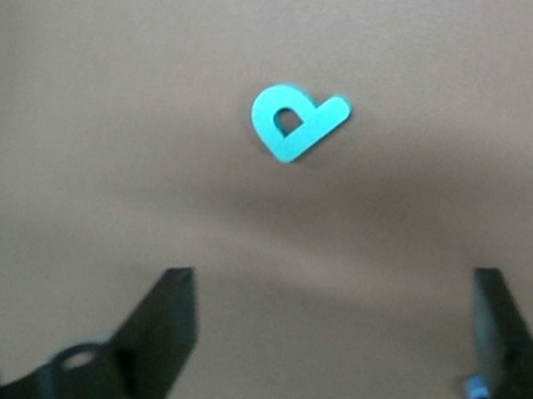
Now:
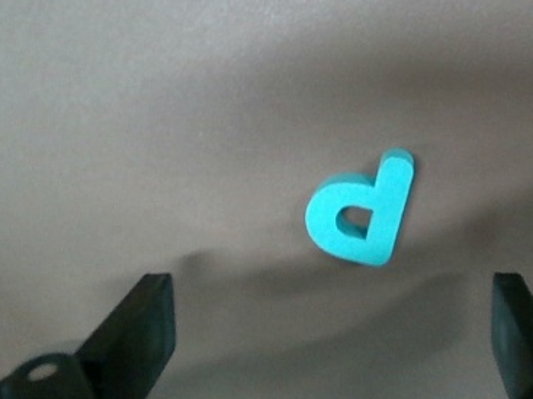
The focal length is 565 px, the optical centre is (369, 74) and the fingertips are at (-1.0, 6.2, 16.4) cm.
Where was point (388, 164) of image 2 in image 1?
[335, 101]
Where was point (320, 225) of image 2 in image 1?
[261, 109]
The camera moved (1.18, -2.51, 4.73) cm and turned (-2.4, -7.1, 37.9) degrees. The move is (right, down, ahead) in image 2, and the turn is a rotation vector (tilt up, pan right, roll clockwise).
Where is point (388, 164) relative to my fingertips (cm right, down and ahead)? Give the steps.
Same point in image 1: (335, 101)
Lens distortion: small
Corrected for the turn = (335, 101) rotated by (2.4, 7.1, -37.9) degrees = (416, 72)
Disparity in y = 72 - 164 = -92 px
Pixels from centre = 72 - 74 = -2 px
Depth = (focal length * move down - pixels from centre * move ahead) / disparity = (565 * (-2.51) - (-2) * 4.73) / (-92) = (-1418.15 - (-9.46)) / (-92) = -1408.69 / (-92) = 15.3 cm
Right of the camera = (x - centre x) * depth / focal length = (388 - 369) * 15.3 / 565 = 0.5 cm
Down from the camera = (y - centre y) * depth / focal length = (164 - 74) * 15.3 / 565 = 2.4 cm
From the fingertips = (right, down, depth) - fingertips = (0.5, 2.4, 15.3) - (-1.0, 6.2, 16.4) = (1.5, -3.8, -1.1) cm
Would the fingertips close on that exact spot? no
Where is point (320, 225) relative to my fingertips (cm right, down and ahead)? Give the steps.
Same point in image 1: (261, 109)
Lens distortion: small
Corrected for the turn = (261, 109) rotated by (2.4, 7.1, -37.9) degrees = (363, 122)
Disparity in y = 122 - 225 = -103 px
Pixels from centre = 122 - 74 = 48 px
Depth = (focal length * move down - pixels from centre * move ahead) / disparity = (565 * (-2.51) - 48 * 4.73) / (-103) = (-1418.15 - 227.04) / (-103) = -1645.19 / (-103) = 16.0 cm
Right of the camera = (x - centre x) * depth / focal length = (320 - 369) * 16.0 / 565 = -1.4 cm
Down from the camera = (y - centre y) * depth / focal length = (225 - 74) * 16.0 / 565 = 4.3 cm
From the fingertips = (right, down, depth) - fingertips = (-1.4, 4.3, 16.0) - (-1.0, 6.2, 16.4) = (-0.4, -1.9, -0.4) cm
Would the fingertips close on that exact spot? no
